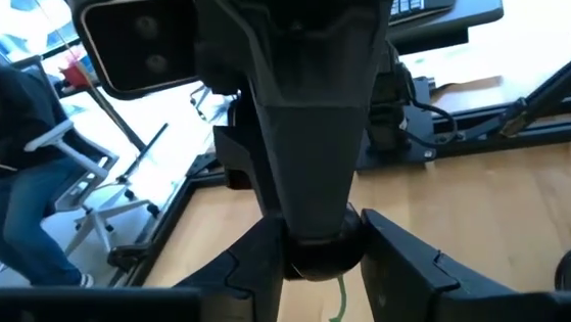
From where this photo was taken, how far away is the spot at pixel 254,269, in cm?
The spot at pixel 254,269 is at a depth of 6.6 centimeters.

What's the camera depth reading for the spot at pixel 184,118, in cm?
From where the picture was taken, the spot at pixel 184,118 is about 321.2 centimeters away.

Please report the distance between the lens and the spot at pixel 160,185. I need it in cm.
The estimated depth of the spot at pixel 160,185 from the camera is 247.1 centimeters.

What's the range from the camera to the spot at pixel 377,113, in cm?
Relative to the camera, the spot at pixel 377,113 sits at a depth of 43.4 centimeters.

